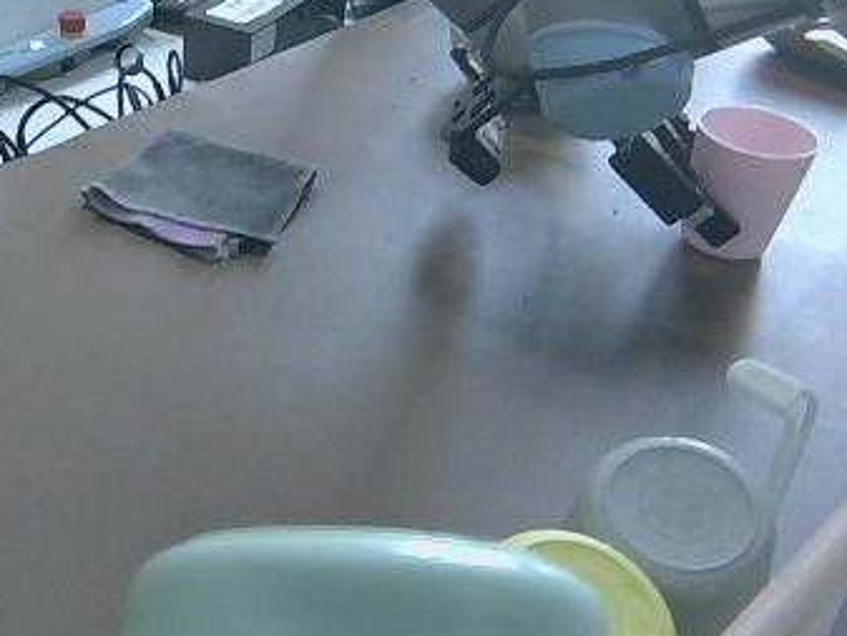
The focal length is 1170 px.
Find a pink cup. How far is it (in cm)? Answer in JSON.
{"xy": [750, 152], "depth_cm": 74.5}
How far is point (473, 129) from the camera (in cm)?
79.6
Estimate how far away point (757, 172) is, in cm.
75.0
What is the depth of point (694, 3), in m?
0.57
